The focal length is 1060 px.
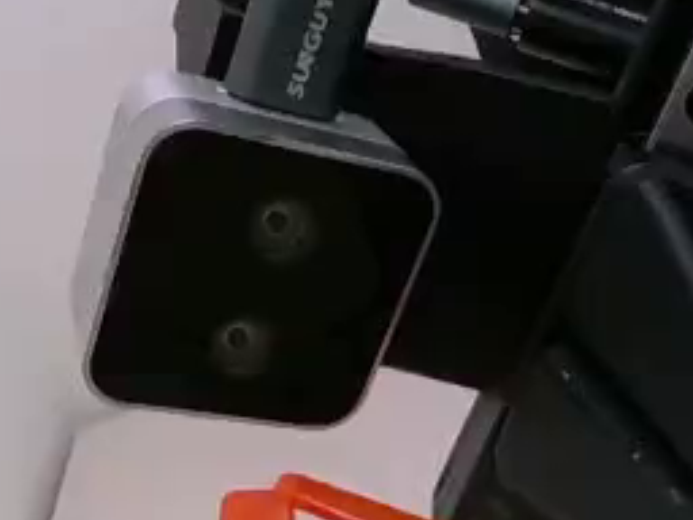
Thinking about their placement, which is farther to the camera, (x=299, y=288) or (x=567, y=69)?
(x=567, y=69)

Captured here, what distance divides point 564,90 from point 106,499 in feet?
2.656

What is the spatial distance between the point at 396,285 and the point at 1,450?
0.812 m

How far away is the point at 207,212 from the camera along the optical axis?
13.8 centimetres

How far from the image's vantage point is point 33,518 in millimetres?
894

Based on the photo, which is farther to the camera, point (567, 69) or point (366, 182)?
point (567, 69)

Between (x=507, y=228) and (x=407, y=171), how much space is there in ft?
0.085

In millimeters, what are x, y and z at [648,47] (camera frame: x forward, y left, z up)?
(152, -42, 30)

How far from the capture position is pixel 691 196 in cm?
13.1

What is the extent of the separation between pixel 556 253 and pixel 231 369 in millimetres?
54

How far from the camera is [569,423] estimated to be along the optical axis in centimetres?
13.5

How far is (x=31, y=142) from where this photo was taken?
36.70 inches

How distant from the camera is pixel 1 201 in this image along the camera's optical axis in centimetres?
95.0

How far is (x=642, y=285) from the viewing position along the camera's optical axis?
12.7 centimetres

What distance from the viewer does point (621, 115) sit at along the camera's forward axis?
0.515ft

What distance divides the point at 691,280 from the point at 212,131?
0.197 feet

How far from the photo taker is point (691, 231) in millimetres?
125

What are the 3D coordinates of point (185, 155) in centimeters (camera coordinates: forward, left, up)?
(13.4, 2.1, 1.3)

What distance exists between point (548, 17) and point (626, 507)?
0.302ft

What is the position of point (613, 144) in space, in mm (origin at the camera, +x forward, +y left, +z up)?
(159, -39, 17)
